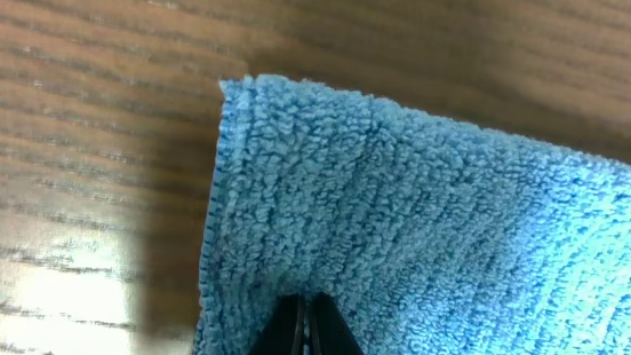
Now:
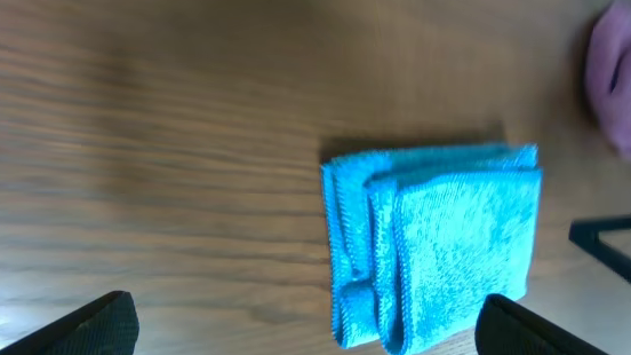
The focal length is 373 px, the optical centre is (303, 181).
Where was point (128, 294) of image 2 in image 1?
on the gripper
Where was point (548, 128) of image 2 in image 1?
out of view
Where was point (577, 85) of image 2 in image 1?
out of view
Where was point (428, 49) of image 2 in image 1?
out of view
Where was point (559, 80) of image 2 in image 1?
out of view
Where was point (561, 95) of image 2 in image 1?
out of view
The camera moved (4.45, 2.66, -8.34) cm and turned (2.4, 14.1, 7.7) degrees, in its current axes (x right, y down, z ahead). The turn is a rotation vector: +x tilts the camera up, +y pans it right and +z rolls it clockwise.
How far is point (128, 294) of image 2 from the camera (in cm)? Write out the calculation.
In image 1: it moves with the camera, so can't triangulate
Estimated depth ≈ 9.4 cm
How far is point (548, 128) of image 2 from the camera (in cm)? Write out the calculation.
In image 1: out of view, so can't triangulate
Estimated depth ≈ 31.5 cm
